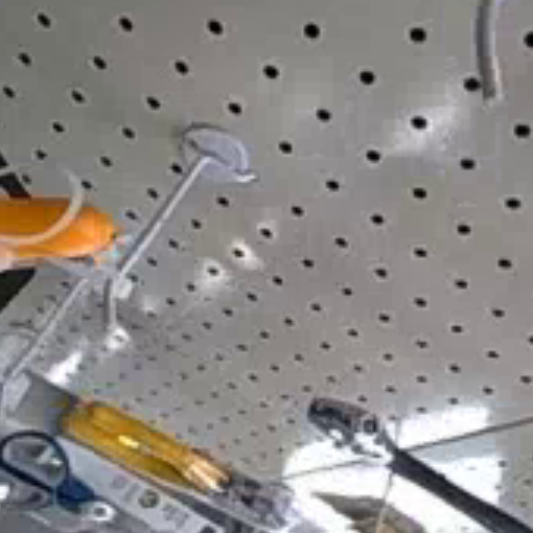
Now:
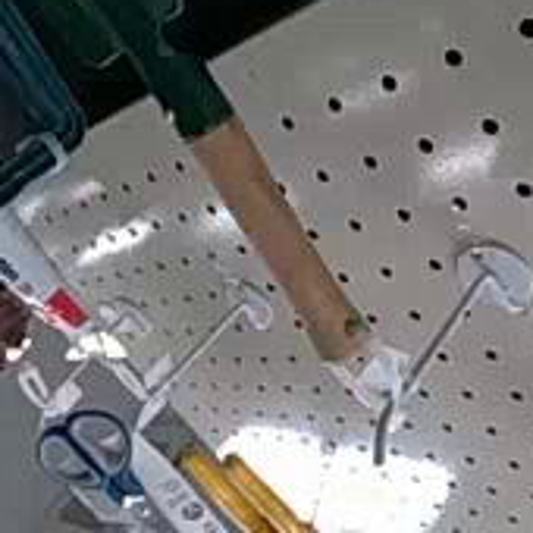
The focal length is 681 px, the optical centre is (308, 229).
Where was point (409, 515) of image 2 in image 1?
hidden
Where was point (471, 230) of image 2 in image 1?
[177, 122]
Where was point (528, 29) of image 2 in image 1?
out of view
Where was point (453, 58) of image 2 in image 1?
out of view
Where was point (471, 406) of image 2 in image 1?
[289, 290]
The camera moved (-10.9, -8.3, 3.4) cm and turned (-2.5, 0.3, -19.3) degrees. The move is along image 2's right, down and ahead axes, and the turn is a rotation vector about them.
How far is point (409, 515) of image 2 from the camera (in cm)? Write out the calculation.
Same point in image 1: hidden, so can't triangulate
Depth by eye ≈ 49.7 cm
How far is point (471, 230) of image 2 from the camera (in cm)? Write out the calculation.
Same point in image 1: (177, 122)
Lens distortion: small
Corrected for the turn = (177, 122) rotated by (2.5, -0.3, 19.3) degrees = (220, 53)
Parallax in x = 220 − 471 = -251 px
Pixels from centre = 220 − 308 = -88 px
Depth = (focal length × move right − pixels from centre × move ahead) / parallax = (681 × (-10.9) − (-88) × 3.4) / (-251) = (-7422.9 − (-299.2)) / (-251) = -7123.7 / (-251) = 28.4 cm
